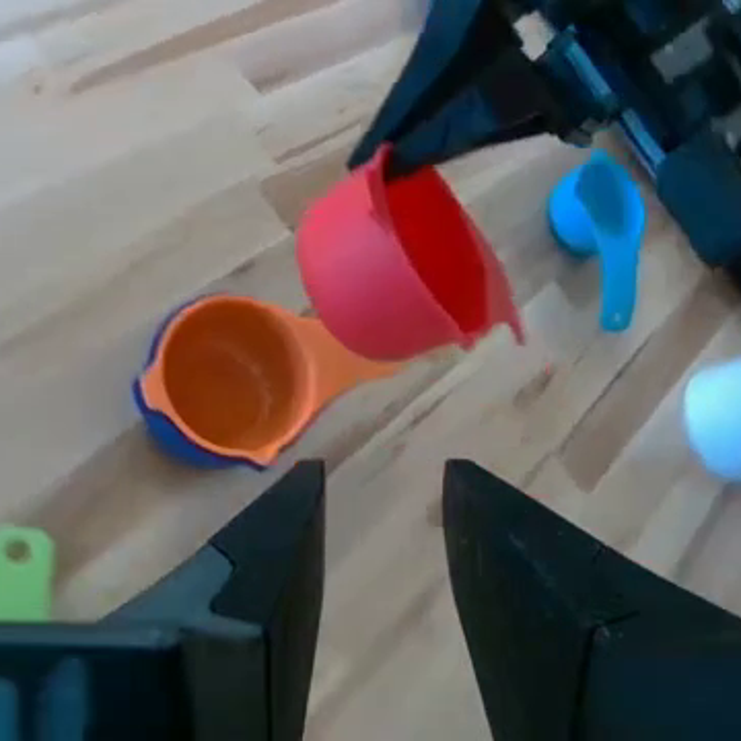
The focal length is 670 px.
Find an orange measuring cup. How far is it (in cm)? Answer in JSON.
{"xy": [252, 367], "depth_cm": 37.4}
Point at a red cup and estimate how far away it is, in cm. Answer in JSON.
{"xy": [406, 287], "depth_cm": 21.4}
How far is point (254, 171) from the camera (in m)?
0.426
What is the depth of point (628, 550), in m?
0.479
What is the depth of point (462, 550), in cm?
9.5
